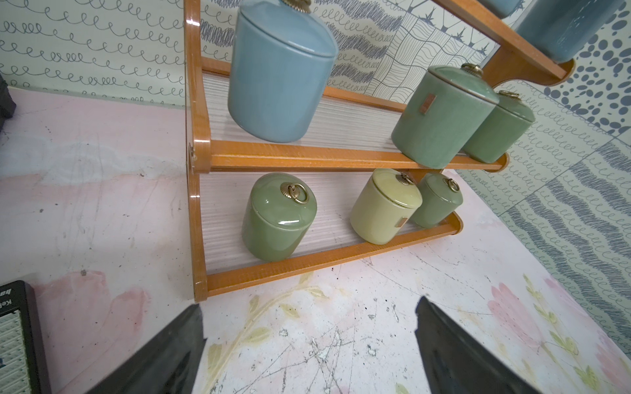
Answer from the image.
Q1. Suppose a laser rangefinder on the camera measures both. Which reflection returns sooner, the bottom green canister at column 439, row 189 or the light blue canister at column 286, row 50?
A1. the light blue canister

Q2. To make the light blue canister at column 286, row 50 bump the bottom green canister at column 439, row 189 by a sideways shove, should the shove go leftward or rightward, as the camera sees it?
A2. rightward

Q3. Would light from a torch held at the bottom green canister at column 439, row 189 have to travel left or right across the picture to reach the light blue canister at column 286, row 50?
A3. left

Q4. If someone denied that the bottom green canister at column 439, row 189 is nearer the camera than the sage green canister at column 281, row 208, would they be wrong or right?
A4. right

